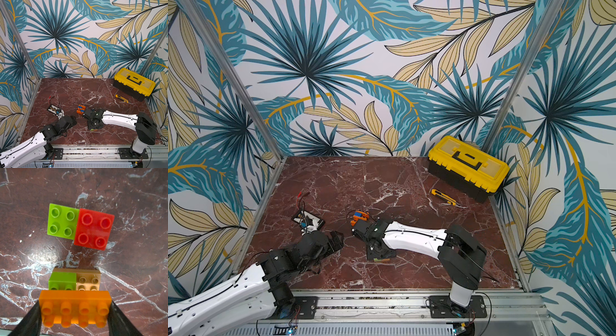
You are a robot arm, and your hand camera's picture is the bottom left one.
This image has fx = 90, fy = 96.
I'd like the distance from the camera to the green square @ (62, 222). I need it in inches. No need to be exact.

Roughly 4 in from the viewpoint.

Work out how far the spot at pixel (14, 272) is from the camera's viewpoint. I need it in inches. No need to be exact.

About 5 in.

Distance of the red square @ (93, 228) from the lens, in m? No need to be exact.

The camera is 0.09 m from the red square @ (93, 228).

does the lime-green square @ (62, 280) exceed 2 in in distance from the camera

yes

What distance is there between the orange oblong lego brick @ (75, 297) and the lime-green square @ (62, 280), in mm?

It's about 30 mm.

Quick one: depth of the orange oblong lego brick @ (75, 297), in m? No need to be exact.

Estimated at 0.08 m.

